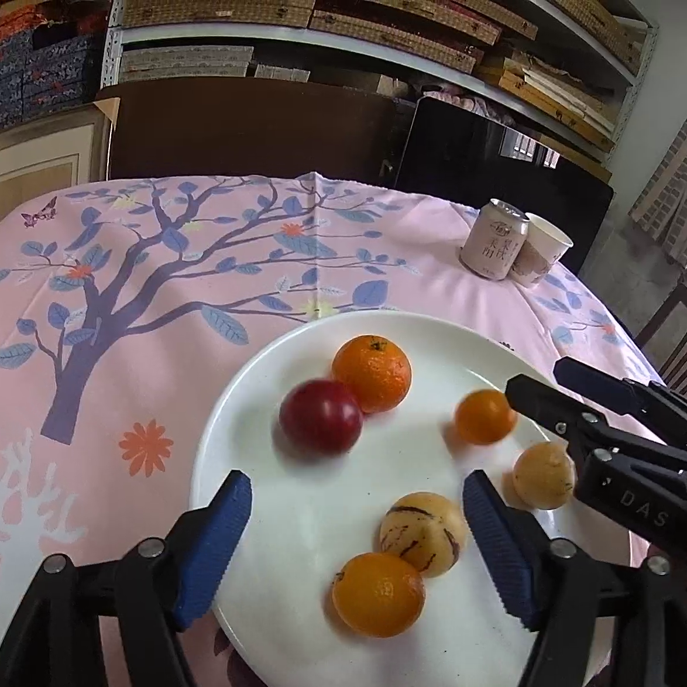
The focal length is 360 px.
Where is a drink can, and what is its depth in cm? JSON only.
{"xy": [495, 246], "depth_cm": 37.7}
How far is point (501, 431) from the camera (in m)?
0.199
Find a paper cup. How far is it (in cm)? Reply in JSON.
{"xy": [540, 256], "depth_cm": 38.9}
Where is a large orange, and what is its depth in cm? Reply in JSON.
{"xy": [372, 373], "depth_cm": 19.1}
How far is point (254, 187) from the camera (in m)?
0.408
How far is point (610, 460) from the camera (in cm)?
9.9
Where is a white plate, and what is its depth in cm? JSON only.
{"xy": [304, 515], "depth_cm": 16.3}
